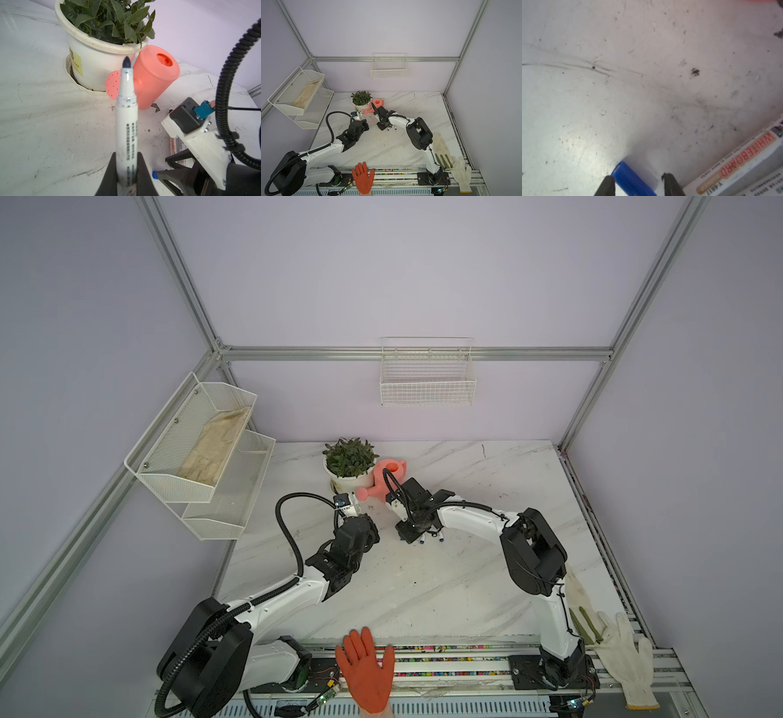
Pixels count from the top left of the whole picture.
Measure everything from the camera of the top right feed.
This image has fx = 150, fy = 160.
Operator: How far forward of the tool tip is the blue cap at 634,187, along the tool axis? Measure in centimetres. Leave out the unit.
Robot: 0.7
